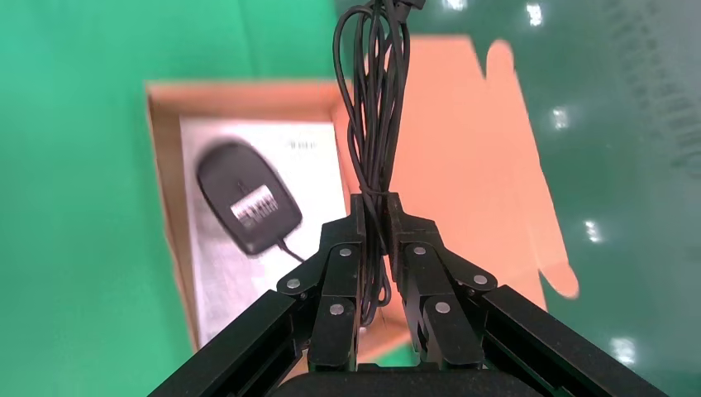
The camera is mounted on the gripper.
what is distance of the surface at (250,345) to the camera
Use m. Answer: 0.079 m
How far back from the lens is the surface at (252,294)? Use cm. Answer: 30.7 cm
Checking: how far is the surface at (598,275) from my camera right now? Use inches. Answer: 19.3 in
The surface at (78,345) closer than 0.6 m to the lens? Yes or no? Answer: yes
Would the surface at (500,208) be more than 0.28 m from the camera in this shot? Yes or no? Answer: yes
